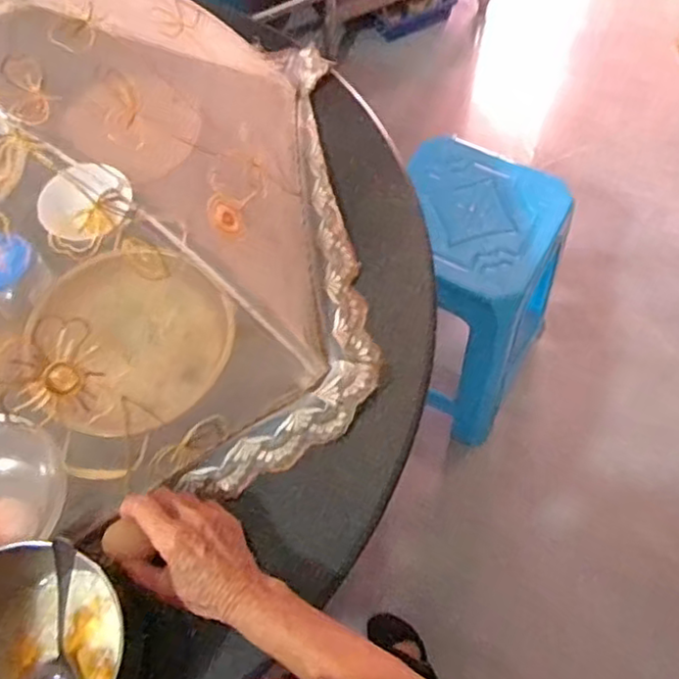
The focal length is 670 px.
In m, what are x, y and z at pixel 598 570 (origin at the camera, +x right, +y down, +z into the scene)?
(0.498, 0.445, 1.282)

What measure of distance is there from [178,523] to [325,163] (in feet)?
1.412

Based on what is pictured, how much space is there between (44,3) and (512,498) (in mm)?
1188

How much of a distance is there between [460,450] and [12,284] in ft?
3.076

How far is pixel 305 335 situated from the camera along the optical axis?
24.76 inches

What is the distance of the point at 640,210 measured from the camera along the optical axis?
1.720 meters

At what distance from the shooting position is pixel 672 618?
3.948 ft

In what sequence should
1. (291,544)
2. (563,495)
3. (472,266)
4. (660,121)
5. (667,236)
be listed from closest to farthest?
(291,544), (472,266), (563,495), (667,236), (660,121)

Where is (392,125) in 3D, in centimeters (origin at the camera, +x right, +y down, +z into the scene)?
(14.9, -60.3, 190.7)

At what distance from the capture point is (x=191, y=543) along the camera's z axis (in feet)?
1.642

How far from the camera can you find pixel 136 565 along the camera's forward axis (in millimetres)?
535

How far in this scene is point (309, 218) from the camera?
702 millimetres

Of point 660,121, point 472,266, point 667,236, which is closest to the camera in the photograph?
point 472,266

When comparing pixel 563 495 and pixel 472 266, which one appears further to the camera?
pixel 563 495

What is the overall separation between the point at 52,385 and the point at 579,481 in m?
1.154

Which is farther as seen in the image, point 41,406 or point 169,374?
point 169,374

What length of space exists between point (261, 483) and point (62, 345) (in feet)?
0.688

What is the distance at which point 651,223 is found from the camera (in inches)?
66.70

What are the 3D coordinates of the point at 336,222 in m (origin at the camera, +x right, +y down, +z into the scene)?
(-0.003, -0.122, 0.705)

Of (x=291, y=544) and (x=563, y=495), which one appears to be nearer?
(x=291, y=544)

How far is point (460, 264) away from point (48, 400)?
2.272 feet

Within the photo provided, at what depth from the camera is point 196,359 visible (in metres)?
0.641

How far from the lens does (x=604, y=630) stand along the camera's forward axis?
4.013 ft
